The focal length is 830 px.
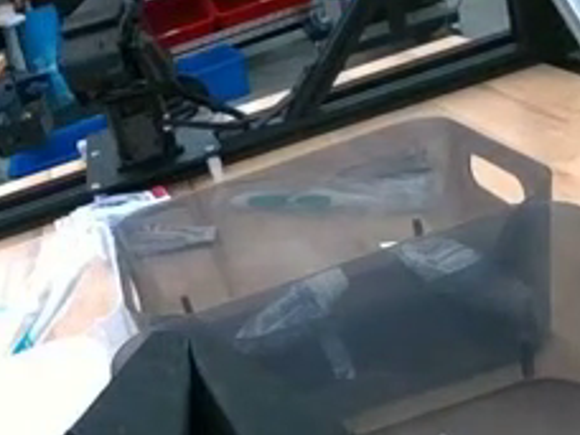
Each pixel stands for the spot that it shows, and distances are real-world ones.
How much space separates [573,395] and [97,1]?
0.509 m

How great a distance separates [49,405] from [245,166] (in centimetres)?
33.4

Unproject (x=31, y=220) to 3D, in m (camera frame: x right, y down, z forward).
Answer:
(-0.239, 0.002, 0.735)

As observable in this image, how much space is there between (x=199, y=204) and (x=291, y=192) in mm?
53

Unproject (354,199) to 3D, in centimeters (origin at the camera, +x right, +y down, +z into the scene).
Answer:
(3.4, -1.0, 49.0)

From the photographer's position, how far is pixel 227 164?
74.5cm

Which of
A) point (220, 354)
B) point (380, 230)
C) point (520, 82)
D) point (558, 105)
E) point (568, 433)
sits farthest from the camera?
point (520, 82)

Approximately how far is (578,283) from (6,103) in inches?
82.09

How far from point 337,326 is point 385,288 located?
1.00 inches

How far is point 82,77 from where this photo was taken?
70.0cm

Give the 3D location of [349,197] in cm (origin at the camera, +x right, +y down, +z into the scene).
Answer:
(3.1, -1.1, 48.9)

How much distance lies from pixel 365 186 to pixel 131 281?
14.7 centimetres

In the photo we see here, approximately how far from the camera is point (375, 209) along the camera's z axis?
496 millimetres

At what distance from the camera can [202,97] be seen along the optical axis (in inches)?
30.76

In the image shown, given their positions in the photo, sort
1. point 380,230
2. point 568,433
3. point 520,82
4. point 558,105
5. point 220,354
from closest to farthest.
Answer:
point 220,354 → point 568,433 → point 380,230 → point 558,105 → point 520,82

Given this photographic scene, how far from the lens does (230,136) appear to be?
74.9 centimetres

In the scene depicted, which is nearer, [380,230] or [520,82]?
[380,230]

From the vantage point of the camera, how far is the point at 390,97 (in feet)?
2.542

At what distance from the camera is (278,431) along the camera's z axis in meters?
0.076

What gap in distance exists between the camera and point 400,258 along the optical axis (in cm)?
35.4

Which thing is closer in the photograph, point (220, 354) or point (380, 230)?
point (220, 354)

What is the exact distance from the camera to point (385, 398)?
14.67 inches
